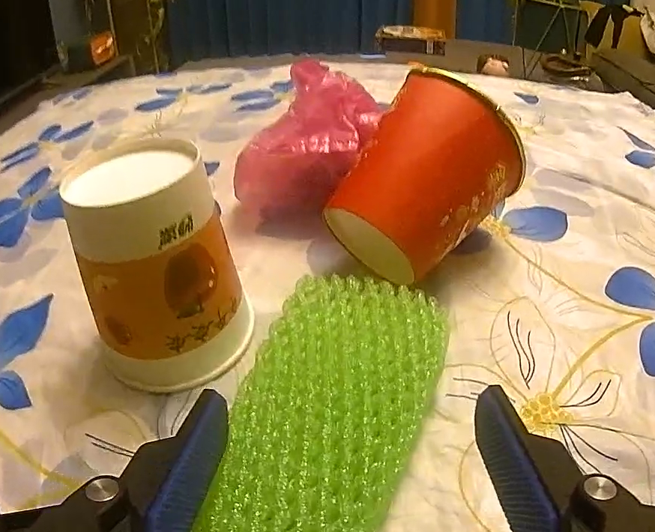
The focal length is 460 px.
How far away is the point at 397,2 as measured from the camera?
2.629 metres

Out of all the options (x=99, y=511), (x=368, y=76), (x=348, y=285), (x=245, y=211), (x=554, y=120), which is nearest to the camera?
(x=99, y=511)

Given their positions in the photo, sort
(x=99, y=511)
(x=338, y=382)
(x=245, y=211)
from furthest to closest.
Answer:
1. (x=245, y=211)
2. (x=338, y=382)
3. (x=99, y=511)

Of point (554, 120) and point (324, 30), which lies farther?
point (324, 30)

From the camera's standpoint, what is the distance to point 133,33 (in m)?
1.881

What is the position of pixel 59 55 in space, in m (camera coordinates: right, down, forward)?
(-1.132, -0.893, 1.569)

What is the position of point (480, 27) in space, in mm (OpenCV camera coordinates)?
(985, -1578, 2639)

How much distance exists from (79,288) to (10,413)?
79 millimetres

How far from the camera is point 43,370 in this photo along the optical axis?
176 mm

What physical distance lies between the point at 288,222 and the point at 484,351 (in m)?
0.127

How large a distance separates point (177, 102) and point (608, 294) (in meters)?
0.413

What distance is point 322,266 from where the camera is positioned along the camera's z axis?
223 millimetres

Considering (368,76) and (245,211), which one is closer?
(245,211)

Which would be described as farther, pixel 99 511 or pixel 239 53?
pixel 239 53

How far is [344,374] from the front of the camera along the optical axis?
14.1 centimetres

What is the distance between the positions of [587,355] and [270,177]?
0.174 meters

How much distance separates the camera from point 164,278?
0.475ft

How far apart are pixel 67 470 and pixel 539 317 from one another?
20.5 cm

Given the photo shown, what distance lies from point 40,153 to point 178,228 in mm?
335

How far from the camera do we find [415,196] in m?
0.178

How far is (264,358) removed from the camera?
14.9 cm

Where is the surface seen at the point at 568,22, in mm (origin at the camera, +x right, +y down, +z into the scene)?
(621, -649, 974)

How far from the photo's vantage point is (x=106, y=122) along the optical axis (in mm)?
407
